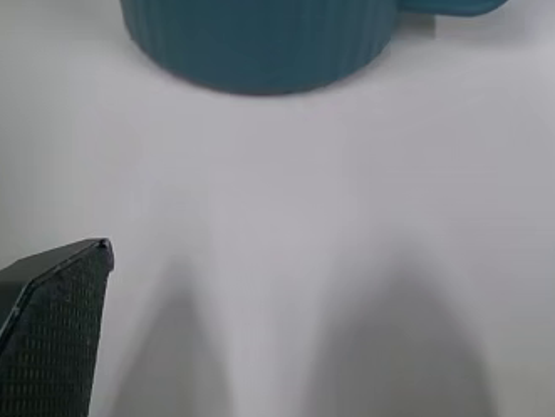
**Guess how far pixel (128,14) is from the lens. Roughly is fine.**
Roughly 0.17m from the viewpoint.

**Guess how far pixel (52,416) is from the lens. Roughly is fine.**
Roughly 0.07m from the viewpoint.

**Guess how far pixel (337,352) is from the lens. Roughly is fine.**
Roughly 0.12m from the viewpoint.

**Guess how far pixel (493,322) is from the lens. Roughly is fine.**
Roughly 0.12m from the viewpoint.

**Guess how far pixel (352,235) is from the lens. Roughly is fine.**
Roughly 0.13m from the viewpoint.

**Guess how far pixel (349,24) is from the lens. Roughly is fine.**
Roughly 0.15m from the viewpoint.

